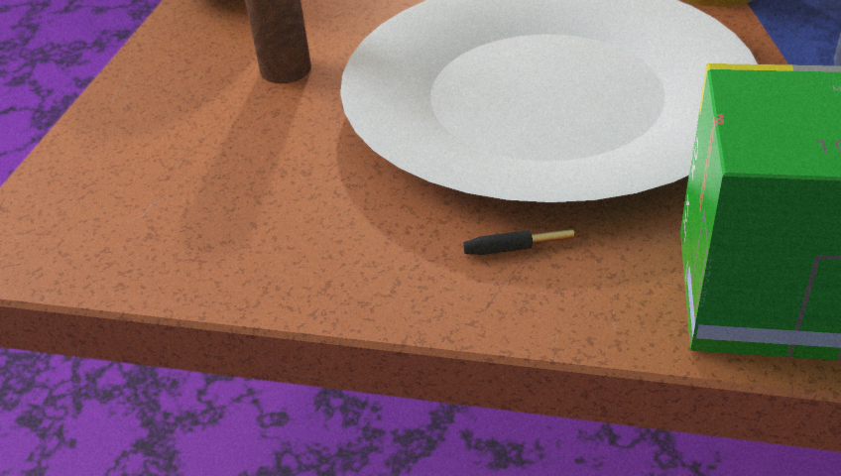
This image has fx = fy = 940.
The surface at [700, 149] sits 32.7 centimeters from the camera.
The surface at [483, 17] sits 49.9 centimeters from the camera.
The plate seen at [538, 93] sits 45.1 centimeters from the camera.
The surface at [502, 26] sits 49.6 centimeters from the camera.
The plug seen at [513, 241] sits 36.9 centimeters from the camera.
